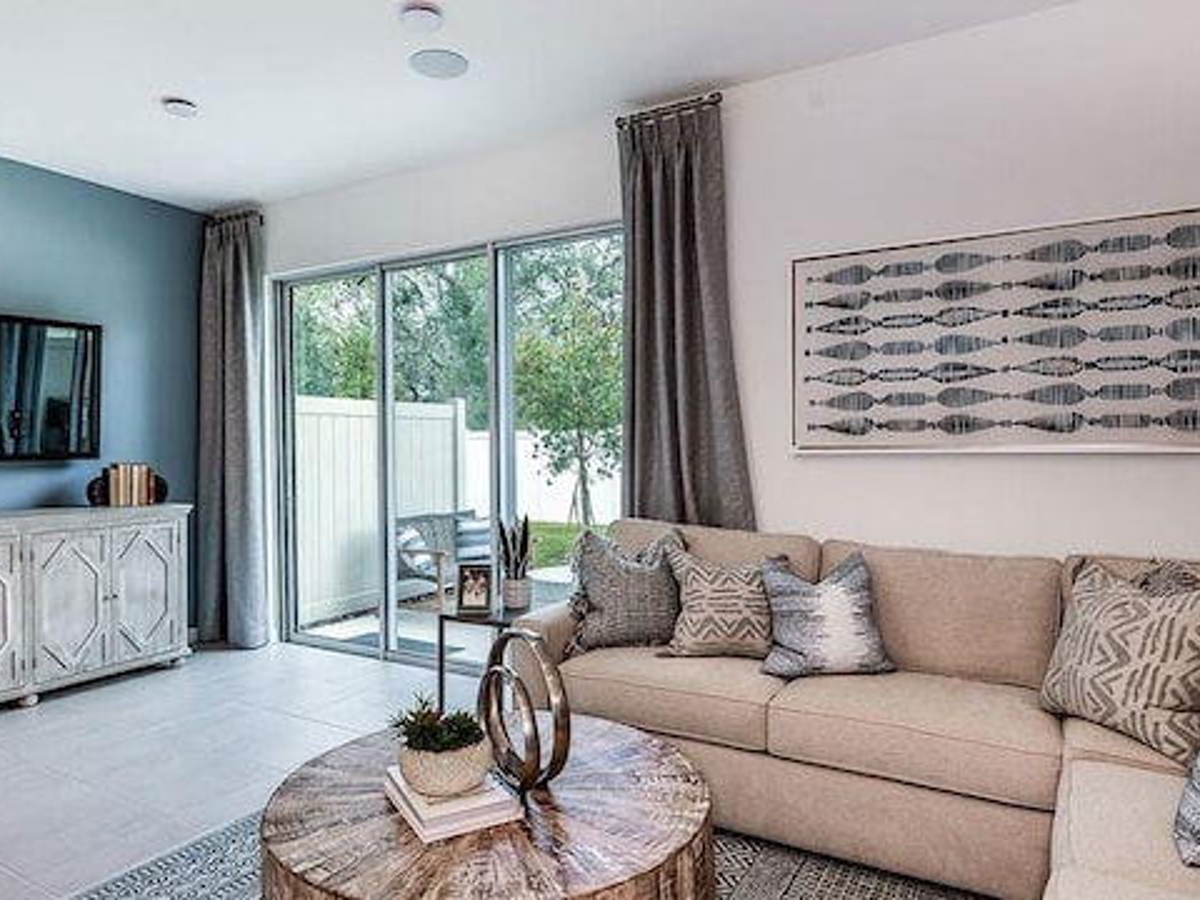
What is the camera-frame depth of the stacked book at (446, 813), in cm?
164.0
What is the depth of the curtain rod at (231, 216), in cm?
516.0
